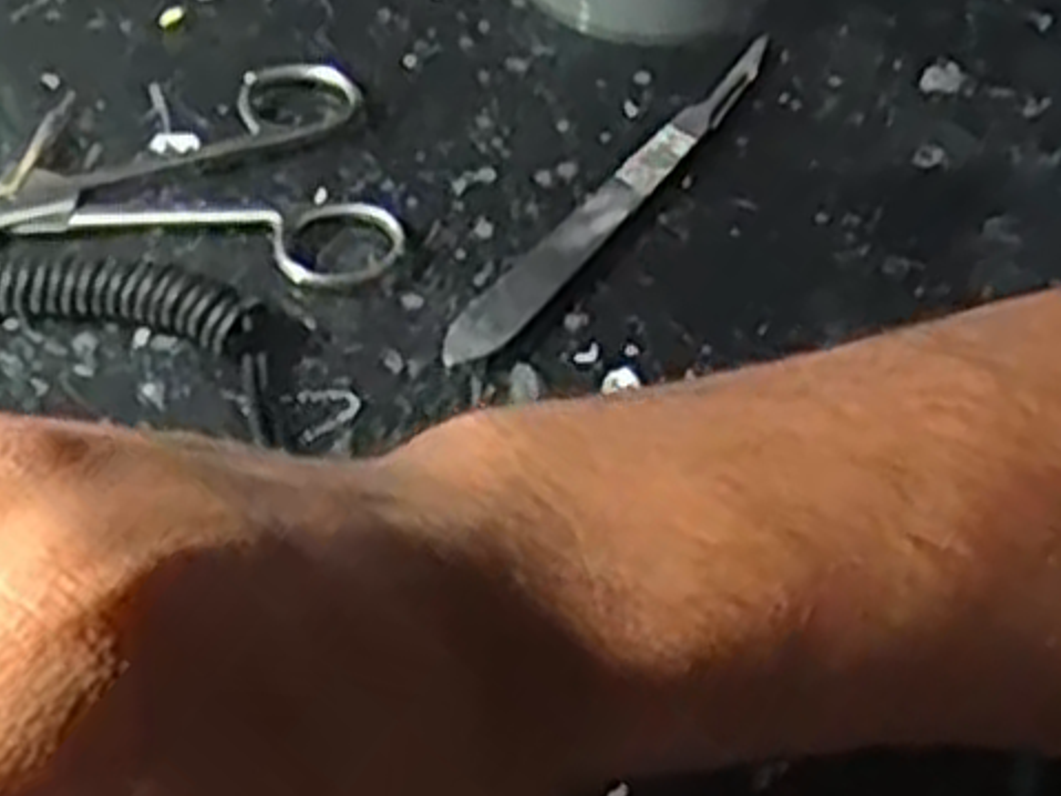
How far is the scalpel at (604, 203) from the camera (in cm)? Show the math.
Edges: (443, 364), (759, 73)
True size: about 10.2 cm
Size in the image = sqrt((759 - 443)^2 + (364 - 73)^2) = 430 px
Focal length: about 1580 px
Depth = focal length * true size / size in the image = 1580 * 10.2 / 430 = 37.5 cm
